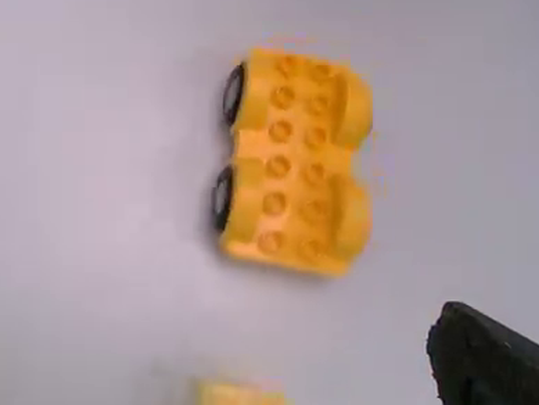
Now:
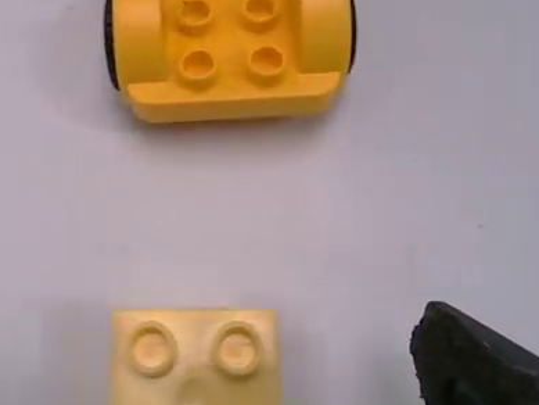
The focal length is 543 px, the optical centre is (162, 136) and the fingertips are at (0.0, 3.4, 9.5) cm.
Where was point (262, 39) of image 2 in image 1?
[312, 230]
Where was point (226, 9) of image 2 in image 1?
[295, 203]
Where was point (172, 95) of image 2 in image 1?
[252, 252]
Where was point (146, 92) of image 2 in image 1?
[237, 247]
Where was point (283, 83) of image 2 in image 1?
[317, 262]
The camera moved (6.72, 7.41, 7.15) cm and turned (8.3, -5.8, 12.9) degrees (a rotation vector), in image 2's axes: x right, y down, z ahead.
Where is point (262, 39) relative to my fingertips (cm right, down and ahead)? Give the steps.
Match in image 1: (312, 230)
Lens distortion: small
With the camera's turn undone = (312, 230) rotated by (-8.3, 5.8, -12.9) degrees = (407, 273)
Shift in y = 273 - 39 = 234 px
Pixels from centre = 273 - 136 = 137 px
Depth = (focal length * move down - pixels from centre * move ahead) / shift = (543 * 7.41 - 137 * 7.15) / 234 = (4023.63 - 979.55) / 234 = 3044.08 / 234 = 13.0 cm
Right of the camera = (x - centre x) * depth / focal length = (262 - 162) * 13.0 / 543 = 2.4 cm
Down from the camera = (y - centre y) * depth / focal length = (39 - 136) * 13.0 / 543 = -2.3 cm
Offset = (right, down, depth) - fingertips = (2.4, -2.3, 13.0) - (0.0, 3.4, 9.5) = (2.4, -5.7, 3.5) cm
Between the fingers? no
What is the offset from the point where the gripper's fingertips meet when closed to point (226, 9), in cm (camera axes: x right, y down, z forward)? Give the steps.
Match in image 1: (295, 203)
Lens distortion: small
With the camera's turn undone = (295, 203) rotated by (-8.3, 5.8, -12.9) degrees = (380, 248)
Shift in y = 248 - 9 = 239 px
Pixels from centre = 248 - 136 = 112 px
Depth = (focal length * move down - pixels from centre * move ahead) / shift = (543 * 7.41 - 112 * 7.15) / 239 = (4023.63 - 800.8) / 239 = 3222.83 / 239 = 13.5 cm
Right of the camera = (x - centre x) * depth / focal length = (226 - 162) * 13.5 / 543 = 1.6 cm
Down from the camera = (y - centre y) * depth / focal length = (9 - 136) * 13.5 / 543 = -3.2 cm
Offset = (right, down, depth) - fingertips = (1.6, -3.2, 13.5) - (0.0, 3.4, 9.5) = (1.6, -6.6, 4.0) cm
Between the fingers? no
